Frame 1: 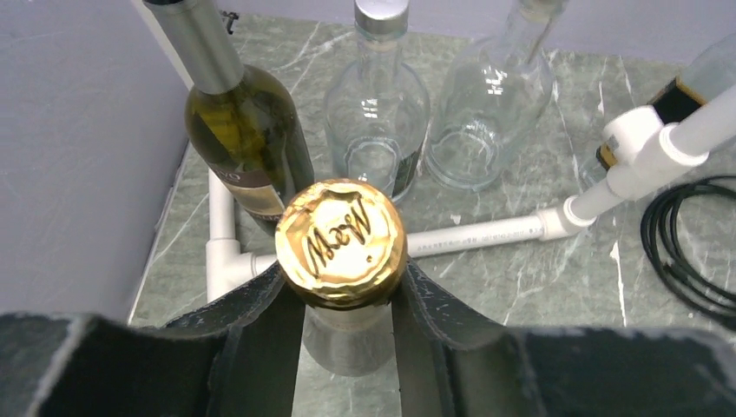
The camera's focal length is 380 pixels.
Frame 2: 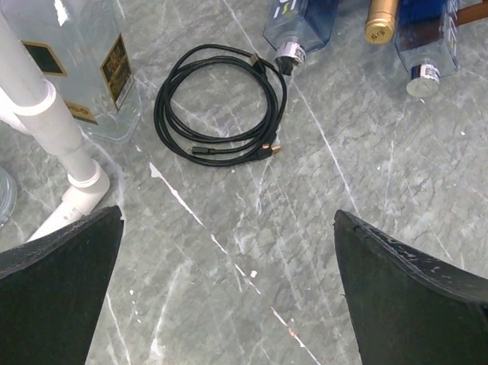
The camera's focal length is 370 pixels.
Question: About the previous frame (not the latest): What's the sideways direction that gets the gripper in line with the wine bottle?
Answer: left

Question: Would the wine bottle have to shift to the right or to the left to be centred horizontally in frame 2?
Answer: left

